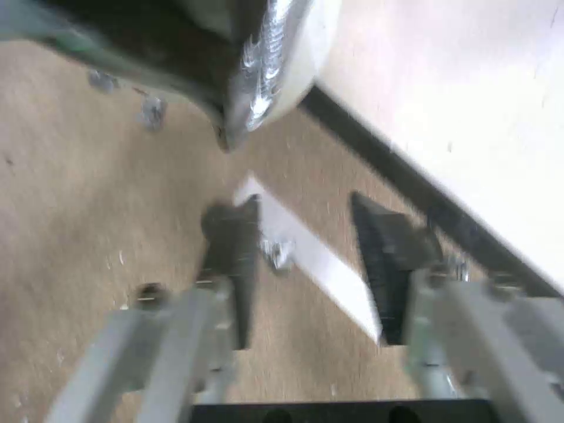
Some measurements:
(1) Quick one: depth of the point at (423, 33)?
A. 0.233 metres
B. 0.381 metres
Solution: B.
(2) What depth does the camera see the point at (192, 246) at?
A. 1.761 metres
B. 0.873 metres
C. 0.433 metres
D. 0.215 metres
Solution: C.
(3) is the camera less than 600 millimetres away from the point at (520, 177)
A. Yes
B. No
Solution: A.
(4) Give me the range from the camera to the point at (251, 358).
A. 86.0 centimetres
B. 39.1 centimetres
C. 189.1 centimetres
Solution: B.
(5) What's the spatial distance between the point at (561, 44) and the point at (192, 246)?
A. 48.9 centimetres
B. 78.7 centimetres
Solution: A.
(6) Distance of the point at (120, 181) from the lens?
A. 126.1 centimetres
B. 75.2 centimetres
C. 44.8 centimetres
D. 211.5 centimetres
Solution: C.
